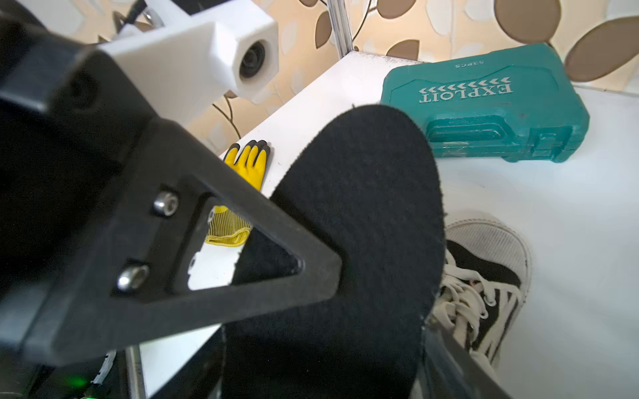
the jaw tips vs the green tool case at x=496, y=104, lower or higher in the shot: lower
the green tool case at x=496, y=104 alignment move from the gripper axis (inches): 9 right and 2 up
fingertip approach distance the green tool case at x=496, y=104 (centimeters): 26
